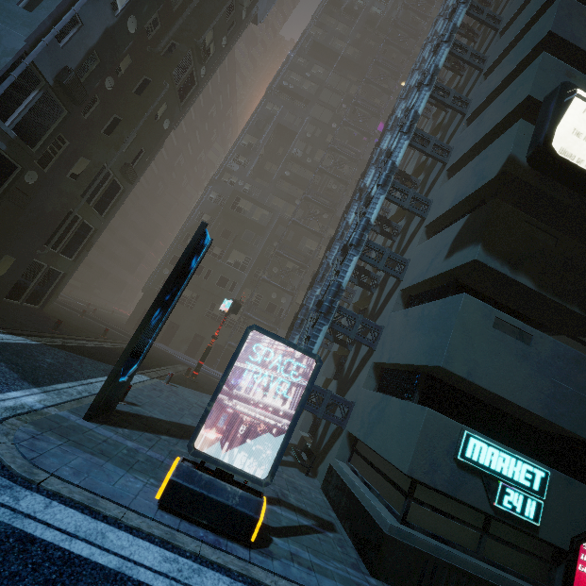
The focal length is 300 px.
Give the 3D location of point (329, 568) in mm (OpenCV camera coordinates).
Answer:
(681, 5113, 5607)

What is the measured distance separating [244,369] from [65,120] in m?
26.2

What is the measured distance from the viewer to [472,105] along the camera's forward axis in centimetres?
1399

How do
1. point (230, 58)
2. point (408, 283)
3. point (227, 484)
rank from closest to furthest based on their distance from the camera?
point (227, 484)
point (408, 283)
point (230, 58)

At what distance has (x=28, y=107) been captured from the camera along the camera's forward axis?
36.3 ft

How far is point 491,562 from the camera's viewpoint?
22.0 feet

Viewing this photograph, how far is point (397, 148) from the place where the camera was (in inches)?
517

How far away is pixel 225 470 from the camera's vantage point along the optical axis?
17.6ft

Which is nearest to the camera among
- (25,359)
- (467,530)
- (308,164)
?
(467,530)

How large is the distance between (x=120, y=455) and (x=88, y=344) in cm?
1100

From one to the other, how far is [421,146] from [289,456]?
46.9 ft

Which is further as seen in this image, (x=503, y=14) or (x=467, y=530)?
(x=503, y=14)

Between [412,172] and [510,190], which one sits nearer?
[510,190]

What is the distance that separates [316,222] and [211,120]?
3856 centimetres

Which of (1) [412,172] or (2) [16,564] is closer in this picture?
(2) [16,564]

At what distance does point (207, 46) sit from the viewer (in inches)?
776

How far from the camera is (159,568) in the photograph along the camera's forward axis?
388cm

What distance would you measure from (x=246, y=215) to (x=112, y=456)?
1237 inches

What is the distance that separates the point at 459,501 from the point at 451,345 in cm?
349

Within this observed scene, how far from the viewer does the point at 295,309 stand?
3653 centimetres

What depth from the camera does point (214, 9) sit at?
18.6 m

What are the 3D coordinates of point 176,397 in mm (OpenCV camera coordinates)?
(-4863, 4389, 12652)

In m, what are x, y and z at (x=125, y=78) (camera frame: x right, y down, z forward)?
(-9.21, -11.73, 16.54)
